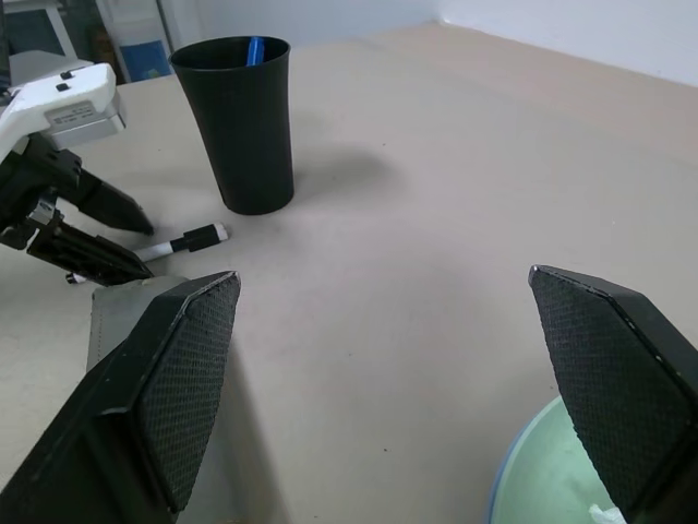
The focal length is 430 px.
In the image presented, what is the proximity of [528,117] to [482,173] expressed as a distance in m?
0.137

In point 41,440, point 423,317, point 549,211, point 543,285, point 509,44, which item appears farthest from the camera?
point 509,44

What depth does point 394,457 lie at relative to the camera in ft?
0.623

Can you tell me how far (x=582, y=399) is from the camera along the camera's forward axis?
0.261 ft

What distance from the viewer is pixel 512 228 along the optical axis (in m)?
0.309

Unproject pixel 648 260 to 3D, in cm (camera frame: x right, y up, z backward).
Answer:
(19.5, 0.0, -27.3)

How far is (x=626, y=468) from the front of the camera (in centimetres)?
6.8

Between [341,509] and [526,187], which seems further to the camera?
[526,187]

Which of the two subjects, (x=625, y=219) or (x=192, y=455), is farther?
(x=625, y=219)

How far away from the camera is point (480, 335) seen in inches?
9.37

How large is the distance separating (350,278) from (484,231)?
0.345 ft

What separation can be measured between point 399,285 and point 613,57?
54.0 centimetres

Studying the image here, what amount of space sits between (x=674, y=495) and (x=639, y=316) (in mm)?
26

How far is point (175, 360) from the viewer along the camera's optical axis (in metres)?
0.066

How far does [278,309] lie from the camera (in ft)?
0.869

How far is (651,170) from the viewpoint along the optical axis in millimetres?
356

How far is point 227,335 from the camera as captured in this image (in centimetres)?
9.3

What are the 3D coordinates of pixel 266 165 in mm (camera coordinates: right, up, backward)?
(-58, 71, -324)

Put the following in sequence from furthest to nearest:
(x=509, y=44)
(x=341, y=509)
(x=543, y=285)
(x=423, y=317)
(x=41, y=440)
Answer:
(x=509, y=44)
(x=423, y=317)
(x=341, y=509)
(x=543, y=285)
(x=41, y=440)

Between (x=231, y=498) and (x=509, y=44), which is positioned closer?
(x=231, y=498)

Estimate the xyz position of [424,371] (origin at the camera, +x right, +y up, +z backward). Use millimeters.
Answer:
(42, -58, -223)

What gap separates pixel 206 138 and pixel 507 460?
0.275m

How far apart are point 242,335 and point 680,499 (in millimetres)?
218
